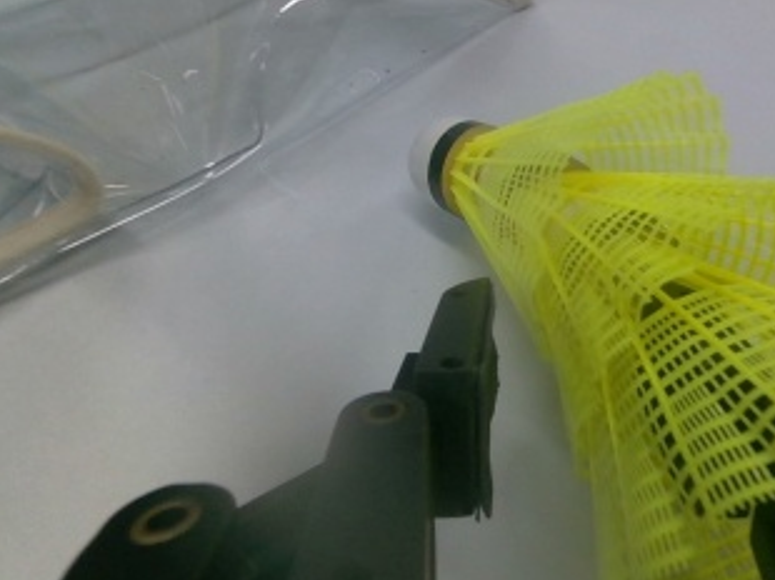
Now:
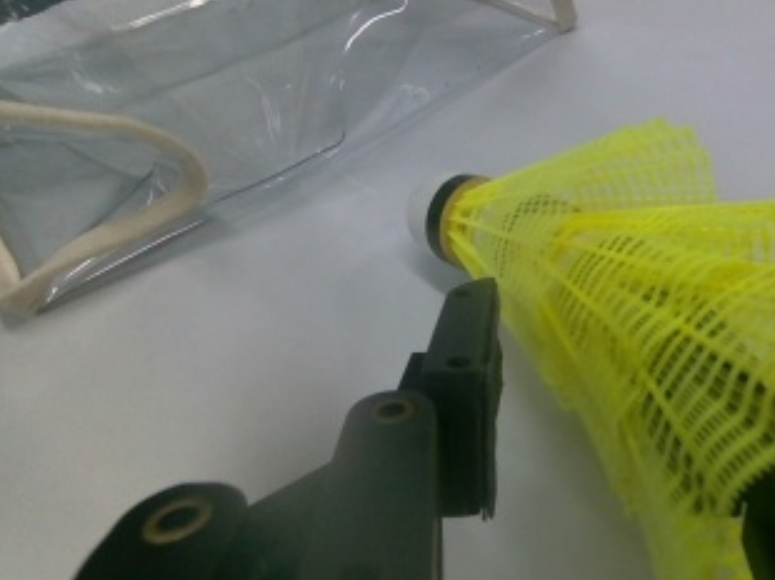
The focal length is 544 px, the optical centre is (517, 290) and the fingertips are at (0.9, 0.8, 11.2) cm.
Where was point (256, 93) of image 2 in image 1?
[155, 87]
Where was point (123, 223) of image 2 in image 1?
[6, 238]
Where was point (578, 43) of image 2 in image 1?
[536, 23]
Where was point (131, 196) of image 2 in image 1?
[23, 199]
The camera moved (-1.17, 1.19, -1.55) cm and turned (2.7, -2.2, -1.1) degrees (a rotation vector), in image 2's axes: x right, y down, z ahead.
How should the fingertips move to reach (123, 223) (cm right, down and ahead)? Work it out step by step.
In image 1: (6, 238)
Lens distortion: small
Corrected for the turn = (6, 238) rotated by (-2.7, 2.2, 1.1) degrees = (47, 256)
Parallax in x = 47 - 123 = -76 px
Pixels from centre = 47 - 517 = -470 px
Depth = (focal length * move right - pixels from centre * move ahead) / parallax = (544 * (-1.17) - (-470) * (-1.55)) / (-76) = (-636.48 - 728.5) / (-76) = -1364.98 / (-76) = 18.0 cm
Right of the camera = (x - centre x) * depth / focal length = (123 - 517) * 18.0 / 544 = -13.0 cm
Down from the camera = (y - centre y) * depth / focal length = (223 - 290) * 18.0 / 544 = -2.2 cm
From the fingertips = (right, down, depth) - fingertips = (-13.0, -2.2, 18.0) - (0.9, 0.8, 11.2) = (-13.9, -3.0, 6.8) cm
Would closing now pinch that exact spot? no
